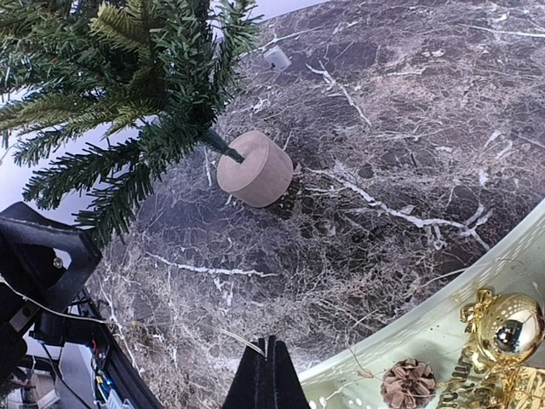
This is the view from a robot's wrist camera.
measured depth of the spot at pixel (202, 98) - 21 centimeters.
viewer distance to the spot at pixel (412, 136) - 26 centimeters.
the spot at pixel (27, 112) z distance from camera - 14 centimeters.
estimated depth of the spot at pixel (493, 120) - 20 centimeters.
